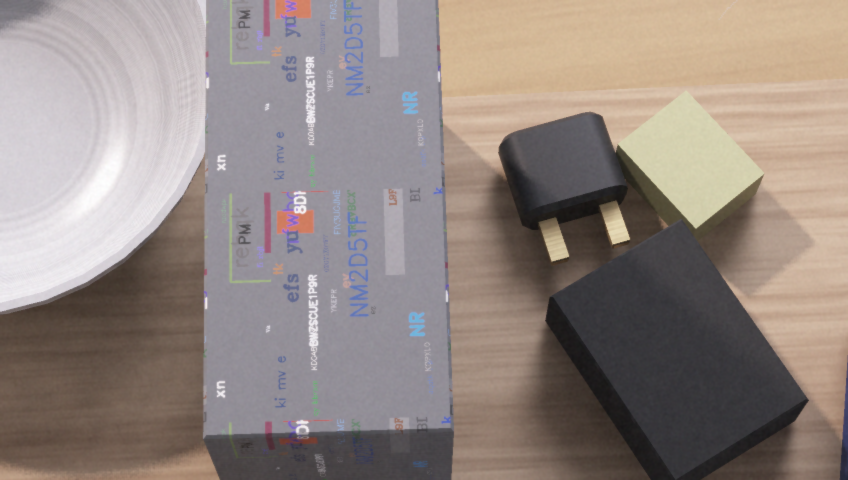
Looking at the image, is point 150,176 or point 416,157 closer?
point 416,157

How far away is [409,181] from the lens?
0.505 meters

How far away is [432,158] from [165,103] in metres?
0.234

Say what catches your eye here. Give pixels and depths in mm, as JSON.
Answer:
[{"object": "box", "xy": [674, 357], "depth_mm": 674}, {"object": "charger", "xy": [565, 178], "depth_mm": 704}]

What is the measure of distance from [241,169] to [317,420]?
0.219 ft

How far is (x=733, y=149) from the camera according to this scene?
70.8cm

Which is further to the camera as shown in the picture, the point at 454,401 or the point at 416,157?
the point at 454,401

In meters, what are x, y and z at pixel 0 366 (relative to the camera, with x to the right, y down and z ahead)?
(-0.145, 0.043, 0.702)

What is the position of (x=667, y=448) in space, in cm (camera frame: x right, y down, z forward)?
(7.9, 6.8, 66.4)

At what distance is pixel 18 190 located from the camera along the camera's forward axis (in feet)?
2.361

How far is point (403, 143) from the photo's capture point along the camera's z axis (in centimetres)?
50.8

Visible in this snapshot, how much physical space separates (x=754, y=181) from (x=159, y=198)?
0.668ft

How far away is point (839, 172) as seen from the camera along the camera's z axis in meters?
0.726

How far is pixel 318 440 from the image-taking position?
1.600 ft

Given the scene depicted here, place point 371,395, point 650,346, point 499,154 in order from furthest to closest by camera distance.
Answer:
1. point 499,154
2. point 650,346
3. point 371,395

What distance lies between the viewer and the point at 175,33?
2.360 ft

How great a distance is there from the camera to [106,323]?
70.7 cm

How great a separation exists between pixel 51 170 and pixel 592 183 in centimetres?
19.0
